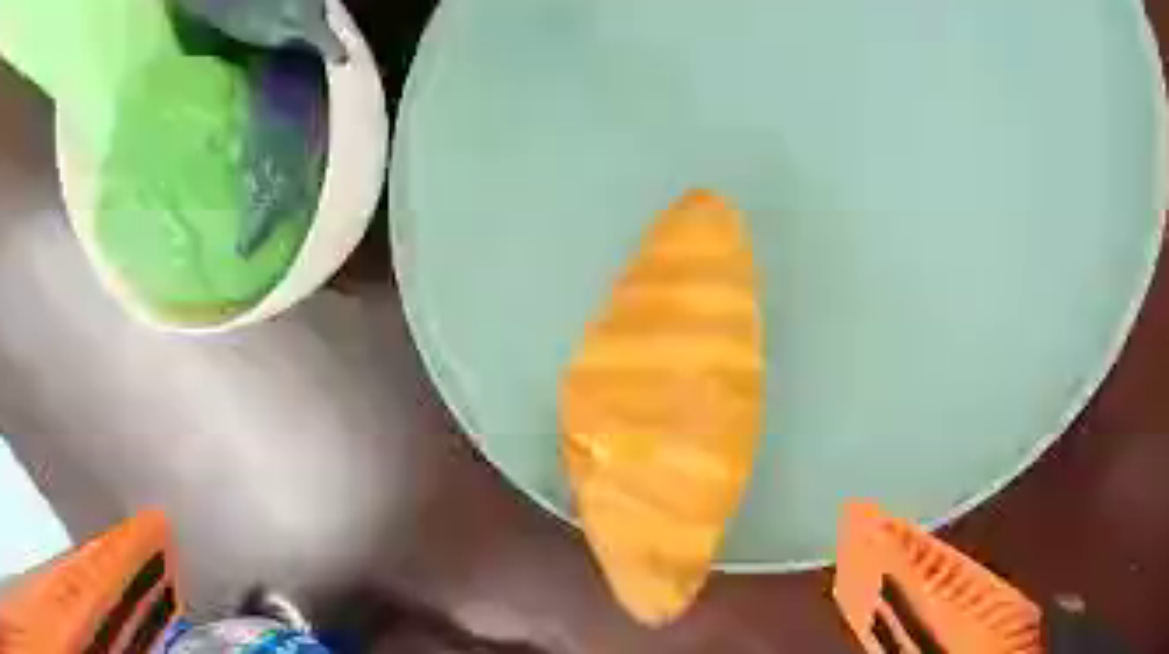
Find the true width of the golden croissant at pixel column 663, row 375.
~6.3 cm.

What would the golden croissant at pixel column 663, row 375 measure tip to tip?
~13.4 cm.

